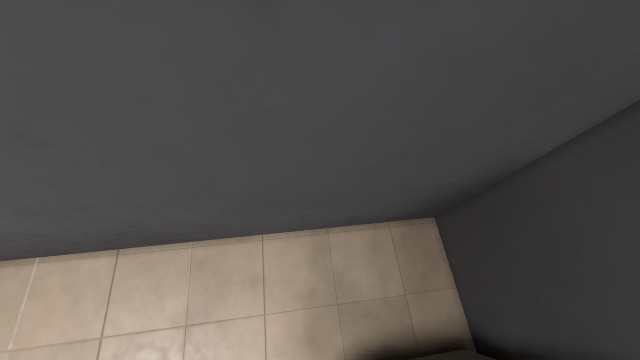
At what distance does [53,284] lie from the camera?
3.869ft

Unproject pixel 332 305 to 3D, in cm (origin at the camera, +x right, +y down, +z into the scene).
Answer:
(6.1, 61.1, 124.1)

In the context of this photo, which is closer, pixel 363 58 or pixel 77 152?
pixel 363 58

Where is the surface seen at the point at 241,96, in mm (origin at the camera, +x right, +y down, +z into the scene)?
(-133, -141, 432)

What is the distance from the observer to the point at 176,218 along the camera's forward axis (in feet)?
3.13

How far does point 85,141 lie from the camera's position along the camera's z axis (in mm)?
488

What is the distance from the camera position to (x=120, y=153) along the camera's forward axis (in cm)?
53.7

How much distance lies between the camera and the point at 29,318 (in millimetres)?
1119

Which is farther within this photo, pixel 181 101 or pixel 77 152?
pixel 77 152

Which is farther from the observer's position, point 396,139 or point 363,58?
point 396,139

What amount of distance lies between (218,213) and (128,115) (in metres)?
0.57

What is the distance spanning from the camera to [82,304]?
115.7 centimetres

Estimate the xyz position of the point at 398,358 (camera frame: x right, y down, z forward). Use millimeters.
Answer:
(361, 821, 1173)

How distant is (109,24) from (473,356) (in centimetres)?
146.5

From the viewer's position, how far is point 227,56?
14.13 inches

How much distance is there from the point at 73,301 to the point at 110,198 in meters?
0.84

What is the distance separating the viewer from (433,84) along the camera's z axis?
46.2cm

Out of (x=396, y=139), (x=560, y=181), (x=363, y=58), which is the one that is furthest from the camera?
(x=560, y=181)

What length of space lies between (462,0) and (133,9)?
39.8 centimetres

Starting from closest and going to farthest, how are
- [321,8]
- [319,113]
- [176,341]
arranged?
1. [321,8]
2. [319,113]
3. [176,341]

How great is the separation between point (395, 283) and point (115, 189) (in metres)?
1.23

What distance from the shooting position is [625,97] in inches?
22.74

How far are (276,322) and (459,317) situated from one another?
89.9cm
